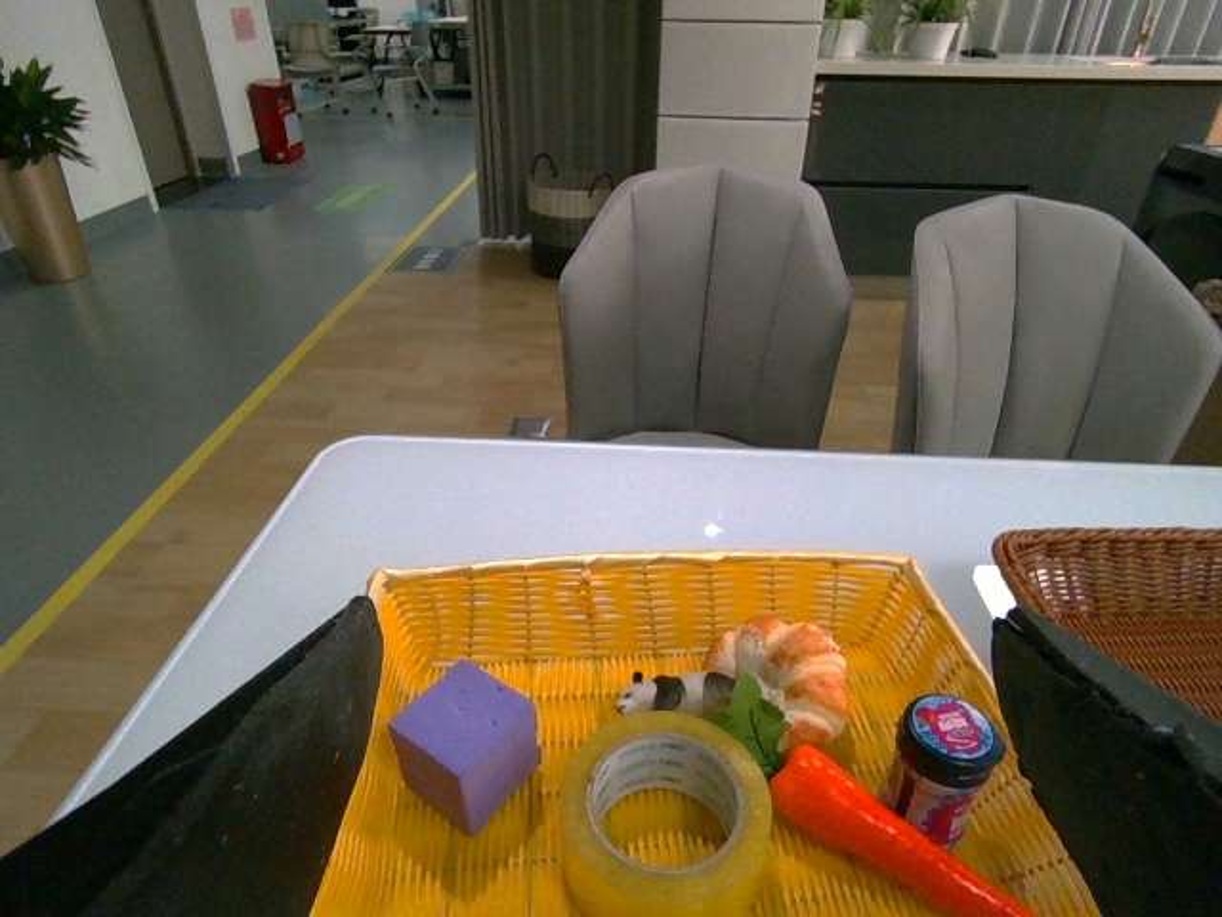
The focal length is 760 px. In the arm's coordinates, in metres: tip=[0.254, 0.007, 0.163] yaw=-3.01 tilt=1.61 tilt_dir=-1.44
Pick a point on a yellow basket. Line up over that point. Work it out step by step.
Yellow basket: pixel (562, 629)
Spot straight below the gripper: below the picture
Error right in the picture ≈ -0.034 m
Error up in the picture ≈ 0.332 m
Picture right, in the arm's axes = (cos(yaw), sin(yaw)) = (cos(-3.01), sin(-3.01)) = (-0.991, -0.131)
Picture up, in the arm's axes = (-sin(yaw), cos(yaw)) = (0.131, -0.991)
Move = error right · picture right + error up · picture up = -0.034 · (-0.991, -0.131) + 0.332 · (0.131, -0.991) = (0.077, -0.325) m
New position = tip + move = (0.254, 0.007) + (0.077, -0.325) = (0.331, -0.318) m
Length of the move = √(0.077² + (-0.325)²) = 0.334 m
Lined up before the move (within 0.02 m)? 0.334 ≥ 0.02, so no
